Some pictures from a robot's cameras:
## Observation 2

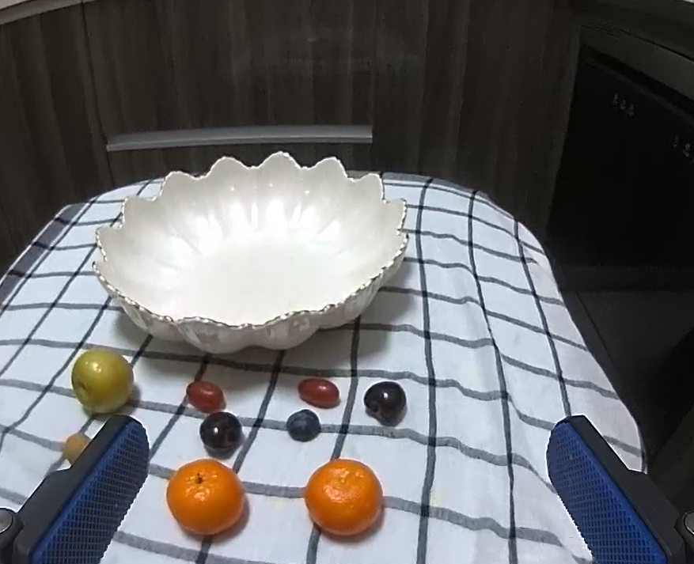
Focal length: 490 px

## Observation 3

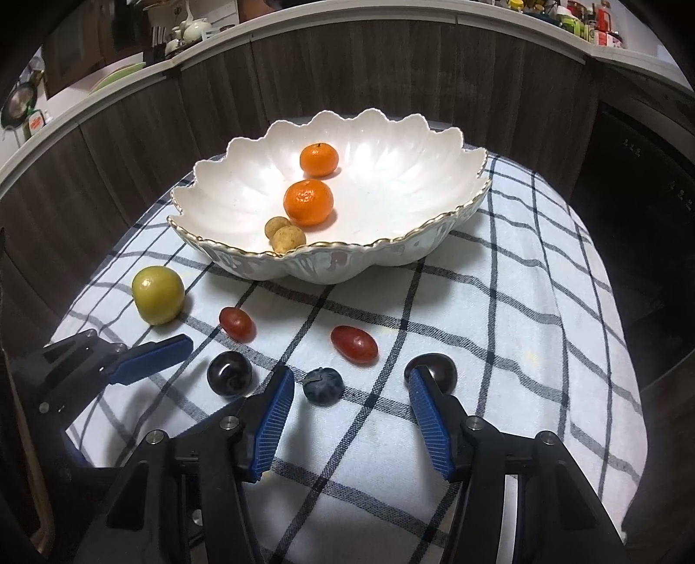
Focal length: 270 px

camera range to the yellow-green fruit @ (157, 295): 15.9 centimetres
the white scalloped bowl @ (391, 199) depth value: 24.9 centimetres
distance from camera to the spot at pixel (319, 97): 61.9 centimetres
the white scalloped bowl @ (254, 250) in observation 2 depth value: 49.3 centimetres
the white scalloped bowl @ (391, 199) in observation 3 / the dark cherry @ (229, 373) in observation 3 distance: 21.1 centimetres
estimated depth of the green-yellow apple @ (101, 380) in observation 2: 30.6 centimetres
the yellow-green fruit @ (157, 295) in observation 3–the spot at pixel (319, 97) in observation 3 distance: 75.2 centimetres
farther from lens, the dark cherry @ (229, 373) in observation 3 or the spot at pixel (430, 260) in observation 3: The spot at pixel (430, 260) in observation 3
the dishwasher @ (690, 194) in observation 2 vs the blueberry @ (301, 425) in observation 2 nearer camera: The blueberry
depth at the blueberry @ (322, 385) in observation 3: 13.5 centimetres
